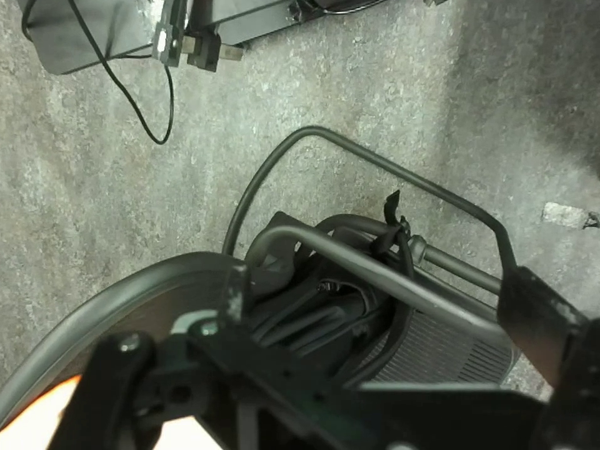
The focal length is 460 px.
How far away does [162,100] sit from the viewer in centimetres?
126.3

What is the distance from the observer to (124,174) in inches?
53.26

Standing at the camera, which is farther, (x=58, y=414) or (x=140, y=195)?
(x=140, y=195)

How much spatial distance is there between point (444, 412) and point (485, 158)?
1174 millimetres

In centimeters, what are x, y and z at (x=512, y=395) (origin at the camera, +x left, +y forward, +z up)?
(-4.4, 9.6, -3.5)

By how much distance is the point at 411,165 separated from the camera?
119.6 cm

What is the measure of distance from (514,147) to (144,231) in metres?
1.058

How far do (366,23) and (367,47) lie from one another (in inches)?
2.18

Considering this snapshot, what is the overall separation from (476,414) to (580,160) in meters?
1.236

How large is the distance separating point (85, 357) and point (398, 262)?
18.58 inches

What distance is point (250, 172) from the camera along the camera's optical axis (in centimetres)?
127.9

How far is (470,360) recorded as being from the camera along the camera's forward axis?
84.8 centimetres

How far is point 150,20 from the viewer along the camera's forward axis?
0.450m

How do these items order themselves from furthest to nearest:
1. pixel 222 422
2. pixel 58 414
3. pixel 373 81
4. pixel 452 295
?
pixel 373 81 → pixel 452 295 → pixel 58 414 → pixel 222 422

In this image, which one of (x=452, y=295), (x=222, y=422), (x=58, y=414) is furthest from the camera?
(x=452, y=295)

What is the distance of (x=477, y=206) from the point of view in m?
1.196

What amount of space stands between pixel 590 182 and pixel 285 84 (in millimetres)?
788

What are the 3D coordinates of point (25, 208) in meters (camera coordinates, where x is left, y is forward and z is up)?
(0.894, 1.459, 0.054)

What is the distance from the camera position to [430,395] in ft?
0.312

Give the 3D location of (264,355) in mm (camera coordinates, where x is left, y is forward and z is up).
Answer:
(8, 97, -28)

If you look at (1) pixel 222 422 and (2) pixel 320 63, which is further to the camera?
(2) pixel 320 63

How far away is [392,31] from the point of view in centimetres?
111.3
